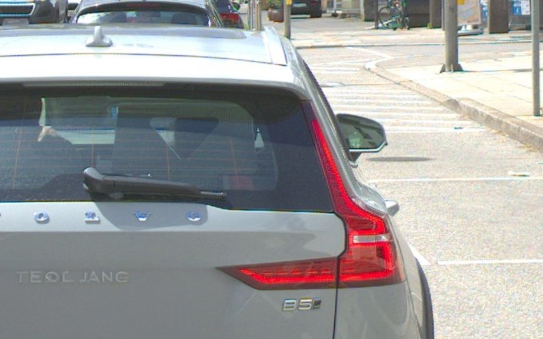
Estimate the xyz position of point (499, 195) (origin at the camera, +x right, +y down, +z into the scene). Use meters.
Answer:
(1.66, 0.19, 17.53)

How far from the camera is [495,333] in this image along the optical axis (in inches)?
440

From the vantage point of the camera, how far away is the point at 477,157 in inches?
822

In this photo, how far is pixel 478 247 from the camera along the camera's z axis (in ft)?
47.3

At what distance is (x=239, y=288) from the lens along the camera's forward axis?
5892 millimetres

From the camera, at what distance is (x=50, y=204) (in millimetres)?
6182

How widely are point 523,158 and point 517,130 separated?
10.1 ft

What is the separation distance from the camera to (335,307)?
5901 mm

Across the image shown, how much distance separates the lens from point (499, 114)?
25.1m

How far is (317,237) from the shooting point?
5893 millimetres

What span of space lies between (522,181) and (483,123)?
625 centimetres

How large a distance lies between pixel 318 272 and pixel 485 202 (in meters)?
11.3

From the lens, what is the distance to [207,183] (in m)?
7.62

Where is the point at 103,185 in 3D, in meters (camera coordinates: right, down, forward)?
(-0.56, 0.05, 7.99)

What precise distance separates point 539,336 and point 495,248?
332 centimetres

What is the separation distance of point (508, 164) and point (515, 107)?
5239mm

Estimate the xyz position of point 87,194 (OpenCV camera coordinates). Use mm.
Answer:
(-611, 83, 7965)
